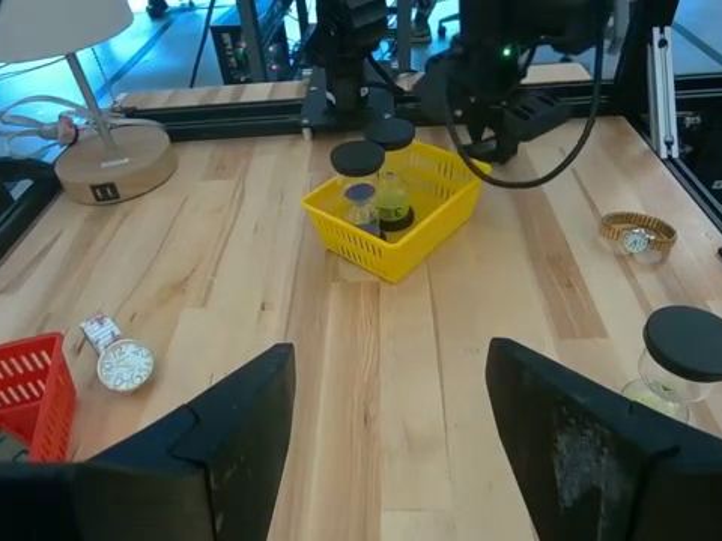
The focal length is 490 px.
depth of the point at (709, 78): 25.0 inches
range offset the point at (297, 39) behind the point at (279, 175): 90.0 inches
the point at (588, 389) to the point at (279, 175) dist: 21.5 inches
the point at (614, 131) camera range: 24.0 inches
